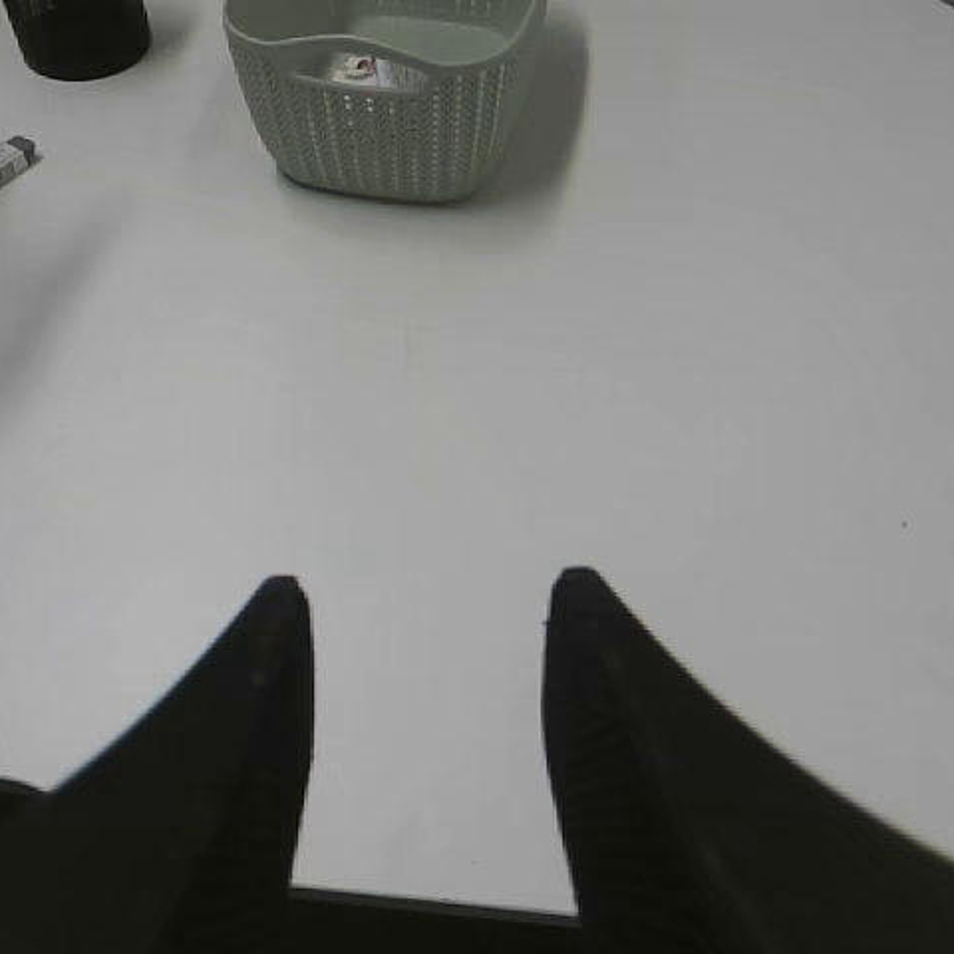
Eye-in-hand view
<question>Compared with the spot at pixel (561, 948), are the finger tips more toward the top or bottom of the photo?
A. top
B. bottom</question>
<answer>A</answer>
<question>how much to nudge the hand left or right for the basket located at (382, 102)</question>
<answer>left: 1.7 centimeters</answer>
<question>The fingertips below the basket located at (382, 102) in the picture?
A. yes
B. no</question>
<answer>A</answer>
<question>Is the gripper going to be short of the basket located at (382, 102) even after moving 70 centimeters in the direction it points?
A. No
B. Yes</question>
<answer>A</answer>
